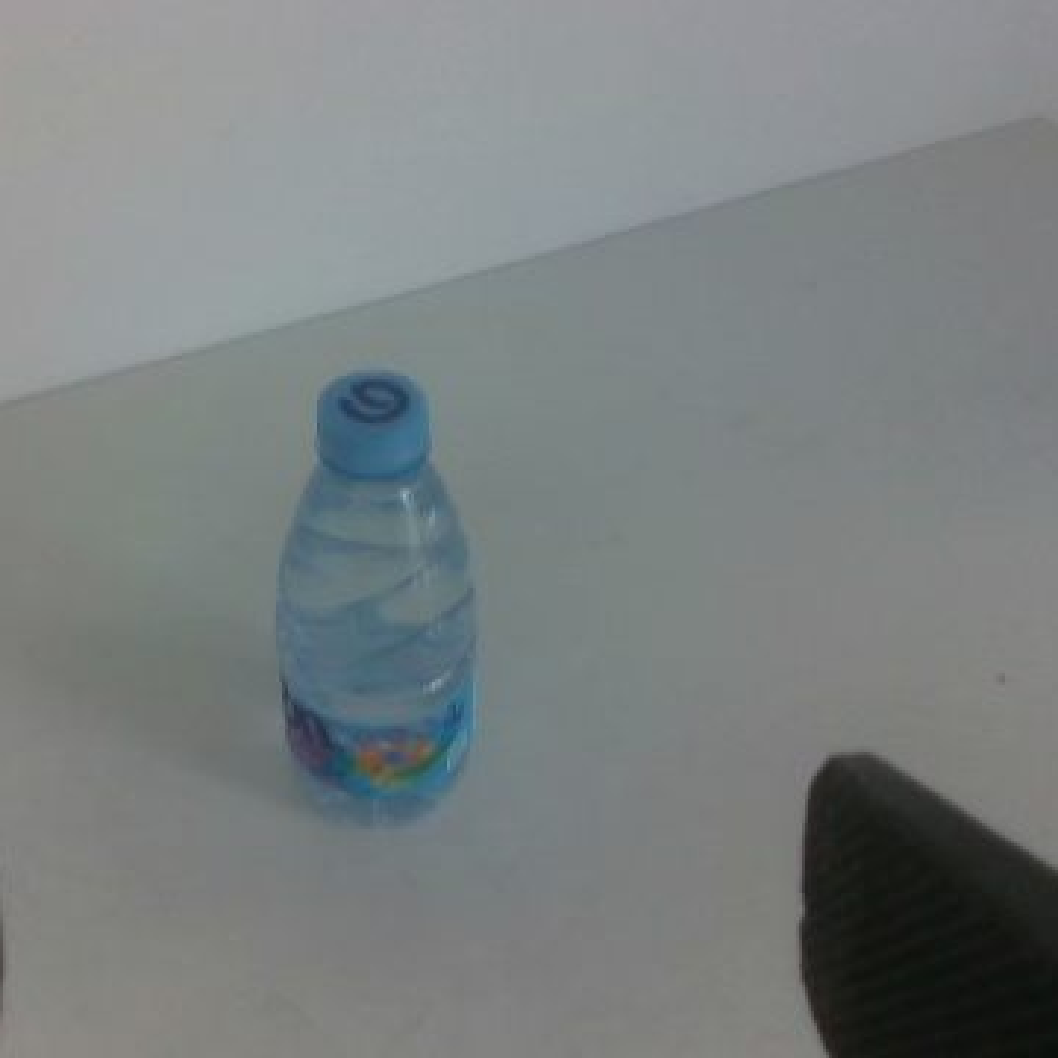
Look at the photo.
The breadth of the bottle at <383, 601> is about 6.4 centimetres.
